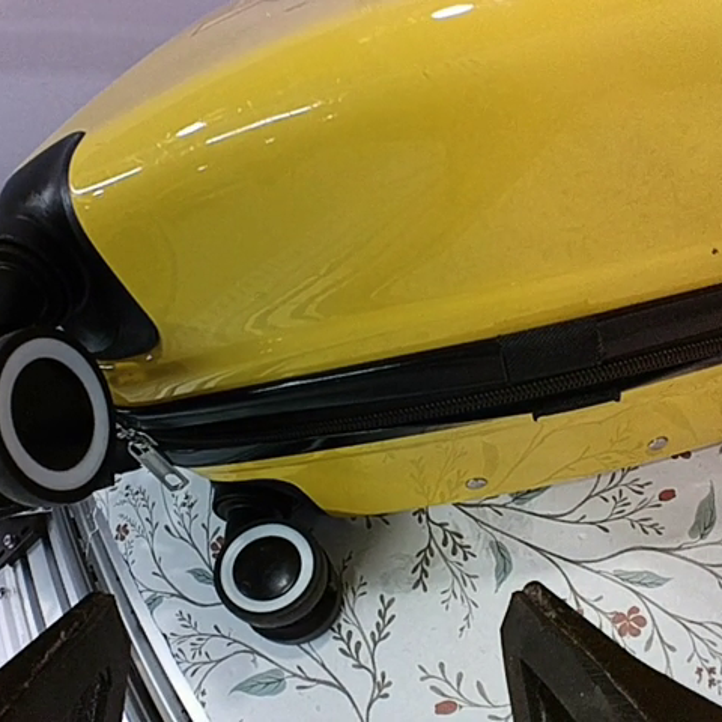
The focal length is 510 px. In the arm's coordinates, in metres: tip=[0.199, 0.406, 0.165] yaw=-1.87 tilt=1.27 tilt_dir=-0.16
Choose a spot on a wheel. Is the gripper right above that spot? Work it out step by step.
Wheel: pixel (51, 414)
Going straight down, the gripper lands at: (455, 696)
Gap right in the image: about -0.070 m
Gap up in the image: about 0.057 m
Image right, in the arm's axes = (cos(yaw), sin(yaw)) = (cos(-1.87), sin(-1.87)) = (-0.295, -0.956)
Image up, in the arm's axes = (-sin(yaw), cos(yaw)) = (0.956, -0.295)
Move = gap right * image right + gap up * image up = -0.070 * (-0.295, -0.956) + 0.057 * (0.956, -0.295) = (0.075, 0.050) m
Goal = tip + move = (0.199, 0.406) + (0.075, 0.050) = (0.274, 0.456) m
Length of the move = sqrt(0.075^2 + 0.050^2) = 0.090 m
Lined up (within 0.02 m)? 0.090 >= 0.02, so no
